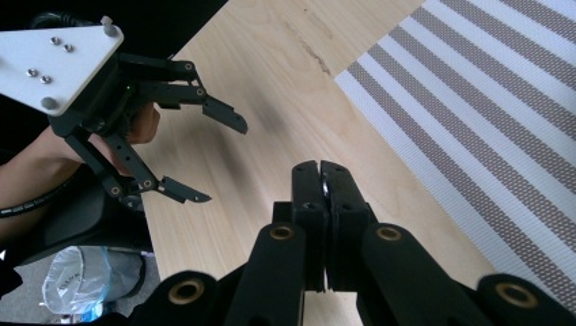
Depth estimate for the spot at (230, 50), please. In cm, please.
The spot at (230, 50) sits about 35.6 centimeters away.

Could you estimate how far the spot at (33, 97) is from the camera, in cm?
Depth: 16.7 centimeters.

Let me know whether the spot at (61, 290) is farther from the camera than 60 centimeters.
yes

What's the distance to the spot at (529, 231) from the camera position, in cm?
Roughly 17.4 centimeters.

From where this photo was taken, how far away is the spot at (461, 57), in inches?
Depth: 8.7 inches.

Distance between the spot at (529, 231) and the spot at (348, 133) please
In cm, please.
Roughly 13.6 centimeters in a straight line.

